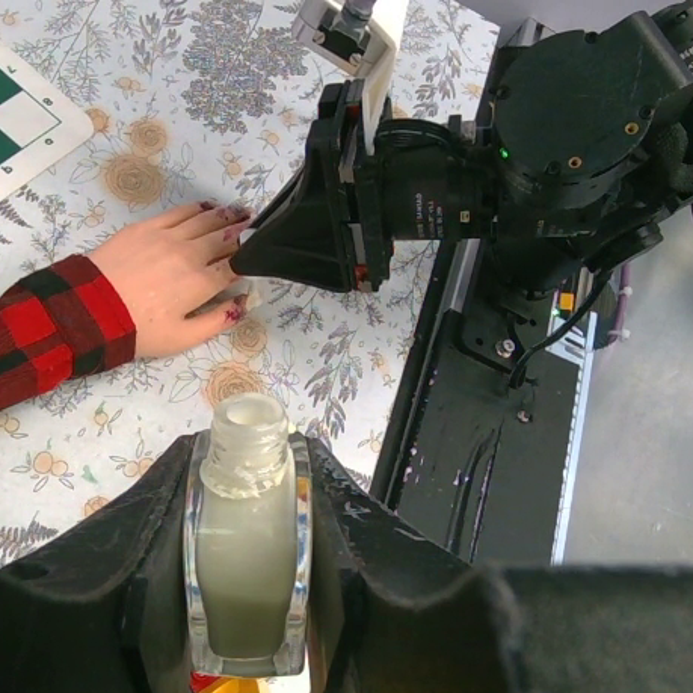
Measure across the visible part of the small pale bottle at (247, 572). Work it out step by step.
Physical size ≈ 4.8 cm
Edge pixels: (247, 394), (247, 675)
Apparent size = 675 - 394 = 281 px
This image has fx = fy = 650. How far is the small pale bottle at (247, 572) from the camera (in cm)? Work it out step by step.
Distance = focal length * physical size / apparent size = 650 * 4.8 / 281 = 11.1 cm
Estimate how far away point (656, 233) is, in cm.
40.7
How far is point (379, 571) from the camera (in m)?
0.077
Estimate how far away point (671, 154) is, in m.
0.289
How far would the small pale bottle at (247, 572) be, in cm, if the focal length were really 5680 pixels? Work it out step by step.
Distance = focal length * physical size / apparent size = 5680 * 4.8 / 281 = 97.0 cm
